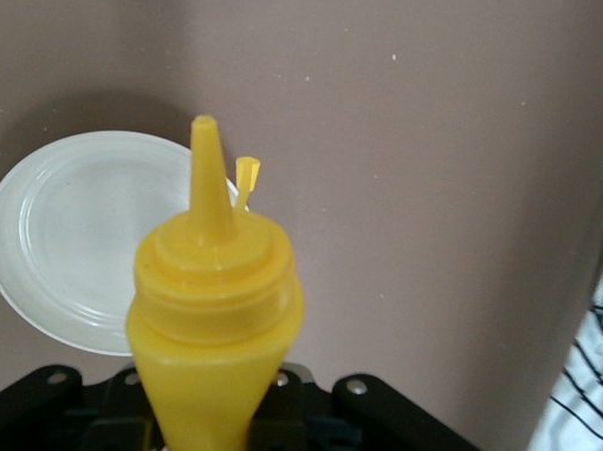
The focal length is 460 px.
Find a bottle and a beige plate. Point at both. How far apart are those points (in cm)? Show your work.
Bottle: pixel (216, 307), depth ≈ 9.7 cm
Beige plate: pixel (69, 235), depth ≈ 35.2 cm
Difference across the image ≈ 14.0 cm
Depth difference = 35.2 − 9.7 = 25.5 cm
Distance = √(difference across the image² + depth difference²) = √(14.0² + 25.5²) = 29.1 cm
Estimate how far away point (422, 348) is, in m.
0.483
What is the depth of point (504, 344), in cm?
49.8
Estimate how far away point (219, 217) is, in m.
0.105
